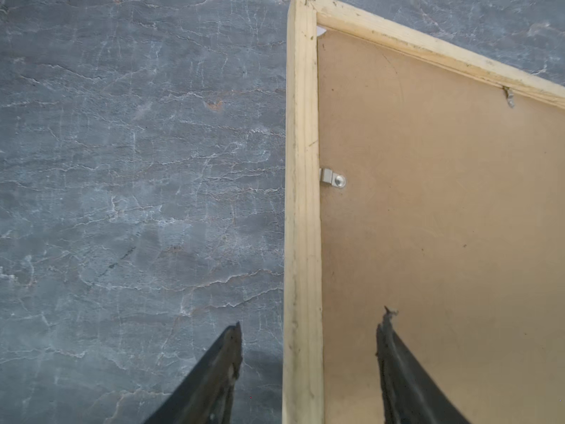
depth from camera for pixel (128, 399)
Use centimeters. Digits only.
22.4

distance camera pixel (537, 231)
Use centimeters. Digits only.
17.3

From where this photo was taken, how far away is the bench near (105, 184)? Use centimeters. Digits only.
26.0

Work out how far the bench near (105, 184) is from pixel (537, 231). Use centimeters. Digits only.
39.5

camera to pixel (352, 337) distance pls
Use centimeters. Digits only.
13.8

How far apart are pixel (441, 384) and pixel (188, 240) in real space, point to point? Use centimeters. Digits only.
22.8

